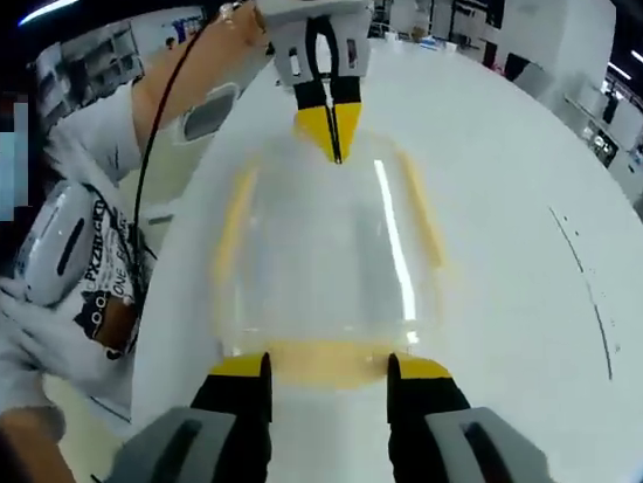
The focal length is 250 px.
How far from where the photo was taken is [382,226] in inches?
9.98

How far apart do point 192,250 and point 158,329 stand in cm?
9.7

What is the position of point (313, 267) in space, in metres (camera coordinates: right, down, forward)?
(-0.007, 0.024, 0.228)

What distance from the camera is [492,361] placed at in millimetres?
162

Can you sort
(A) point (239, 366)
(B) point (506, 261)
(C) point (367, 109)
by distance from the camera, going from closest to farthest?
(A) point (239, 366)
(B) point (506, 261)
(C) point (367, 109)

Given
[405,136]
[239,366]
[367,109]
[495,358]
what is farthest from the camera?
[367,109]

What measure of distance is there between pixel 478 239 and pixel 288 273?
21.3 cm

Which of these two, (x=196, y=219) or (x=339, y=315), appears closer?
(x=339, y=315)

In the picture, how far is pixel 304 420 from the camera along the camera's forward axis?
15.3 cm

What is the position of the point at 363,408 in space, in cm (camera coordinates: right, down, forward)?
(3.1, 12.8, 15.6)

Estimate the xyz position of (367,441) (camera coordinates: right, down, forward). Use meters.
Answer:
(0.034, 0.151, 0.139)

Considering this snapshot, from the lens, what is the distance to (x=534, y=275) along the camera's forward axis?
0.205 meters

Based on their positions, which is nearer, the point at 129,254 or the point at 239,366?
the point at 239,366

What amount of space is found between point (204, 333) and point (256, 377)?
14.8 cm

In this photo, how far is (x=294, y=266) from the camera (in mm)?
230

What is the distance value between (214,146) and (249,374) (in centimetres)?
41.0

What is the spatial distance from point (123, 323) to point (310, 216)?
0.293m

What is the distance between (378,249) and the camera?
0.781ft

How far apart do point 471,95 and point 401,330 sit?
2.353 feet

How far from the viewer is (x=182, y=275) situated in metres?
0.236

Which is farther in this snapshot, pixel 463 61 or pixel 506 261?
pixel 463 61

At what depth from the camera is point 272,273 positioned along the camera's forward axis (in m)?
0.227

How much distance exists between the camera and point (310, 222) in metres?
0.259
